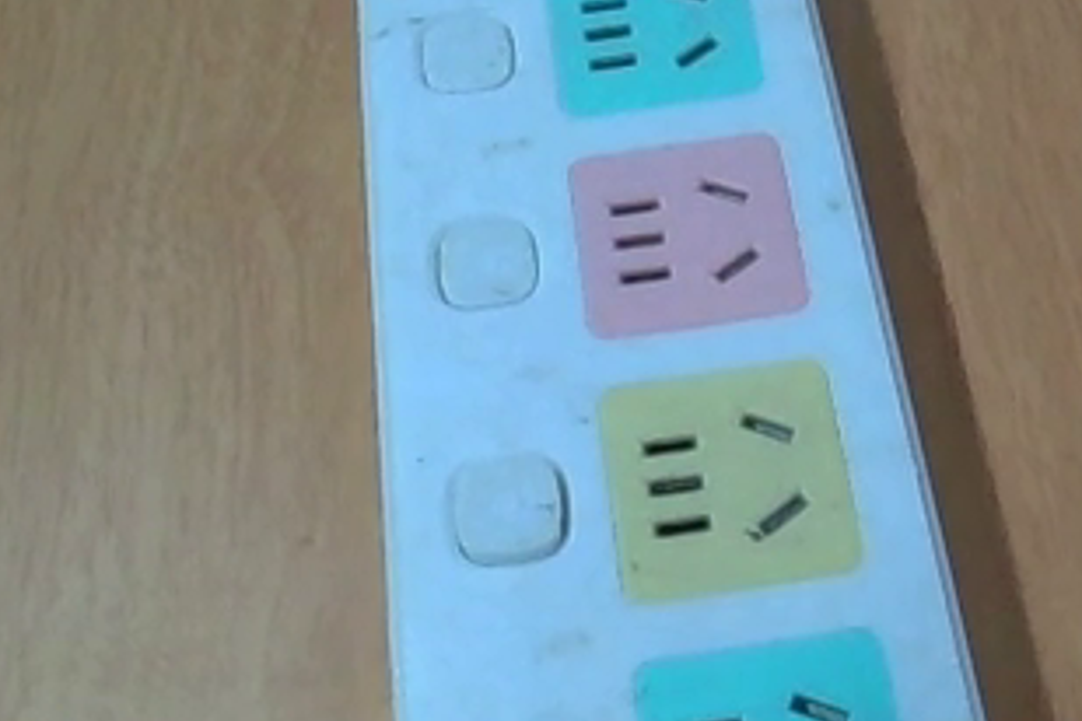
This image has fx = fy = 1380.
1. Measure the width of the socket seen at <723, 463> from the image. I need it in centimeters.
~3.3 cm.
